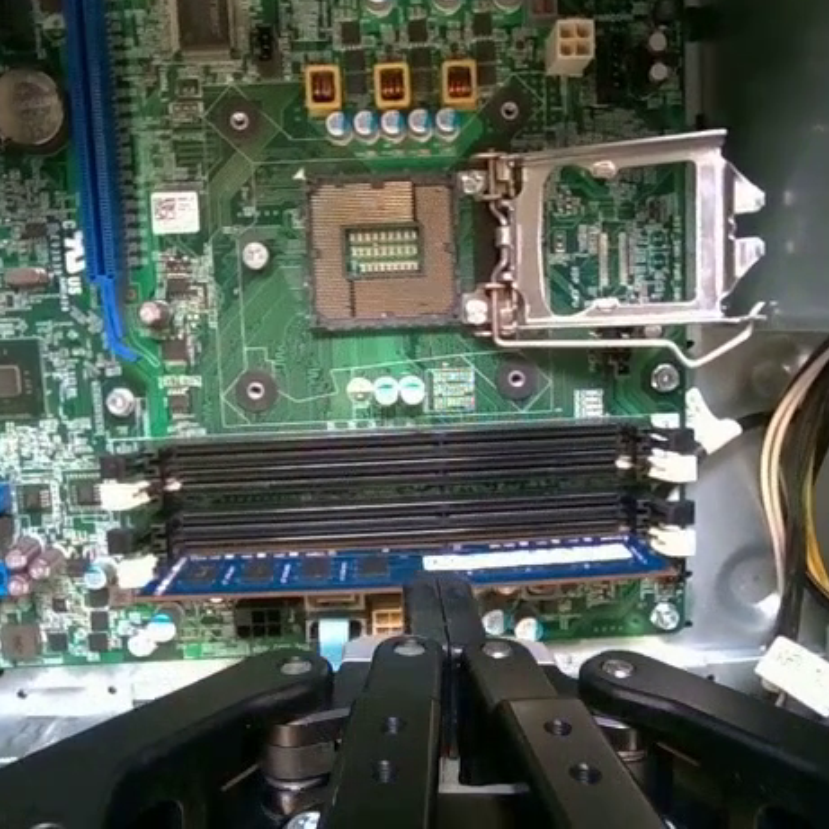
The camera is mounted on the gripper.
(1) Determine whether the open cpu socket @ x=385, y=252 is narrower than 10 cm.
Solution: Yes
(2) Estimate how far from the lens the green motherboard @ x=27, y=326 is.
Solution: Approximately 20.0 cm
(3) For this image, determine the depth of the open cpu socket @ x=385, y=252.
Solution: Approximately 19.9 cm
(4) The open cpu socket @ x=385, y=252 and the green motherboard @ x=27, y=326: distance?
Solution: Approximately 10.3 cm
